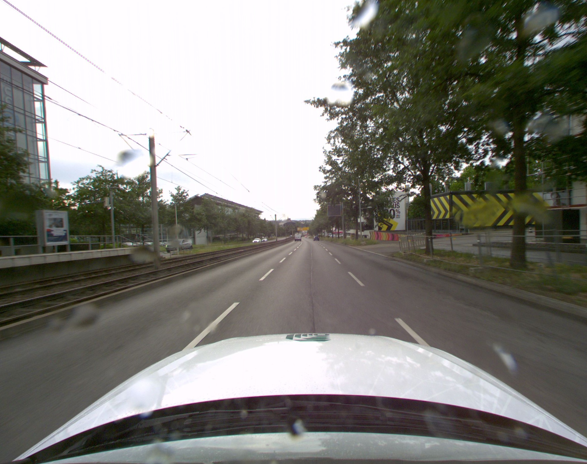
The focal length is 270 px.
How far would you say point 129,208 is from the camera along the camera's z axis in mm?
33295

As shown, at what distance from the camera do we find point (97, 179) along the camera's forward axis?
33.2 m

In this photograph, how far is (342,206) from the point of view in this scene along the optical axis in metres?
47.7

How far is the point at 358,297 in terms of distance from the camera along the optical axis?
6322 millimetres

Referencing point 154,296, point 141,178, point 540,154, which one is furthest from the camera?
point 141,178

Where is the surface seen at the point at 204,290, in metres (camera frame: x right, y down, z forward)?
(-2.51, 1.63, 7.67)

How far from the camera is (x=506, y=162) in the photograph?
9.59 m

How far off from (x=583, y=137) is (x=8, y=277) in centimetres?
1935

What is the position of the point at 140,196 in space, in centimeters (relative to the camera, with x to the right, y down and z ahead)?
(-2176, -494, 3917)

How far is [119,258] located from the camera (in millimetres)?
17472

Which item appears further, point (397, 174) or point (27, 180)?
point (27, 180)

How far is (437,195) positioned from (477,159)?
36326 millimetres

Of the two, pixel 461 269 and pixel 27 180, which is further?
pixel 27 180

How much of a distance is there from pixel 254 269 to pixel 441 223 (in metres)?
33.2

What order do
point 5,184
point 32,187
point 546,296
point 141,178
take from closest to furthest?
1. point 546,296
2. point 5,184
3. point 32,187
4. point 141,178

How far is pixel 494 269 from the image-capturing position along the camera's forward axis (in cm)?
825

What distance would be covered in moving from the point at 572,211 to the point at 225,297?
61.0 ft

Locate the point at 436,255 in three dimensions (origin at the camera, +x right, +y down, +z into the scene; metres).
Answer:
(7.54, 1.21, 13.68)

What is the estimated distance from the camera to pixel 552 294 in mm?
5367

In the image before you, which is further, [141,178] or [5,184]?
[141,178]

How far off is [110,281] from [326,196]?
2960 cm

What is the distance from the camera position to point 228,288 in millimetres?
7853

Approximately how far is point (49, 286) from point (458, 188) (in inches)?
2602
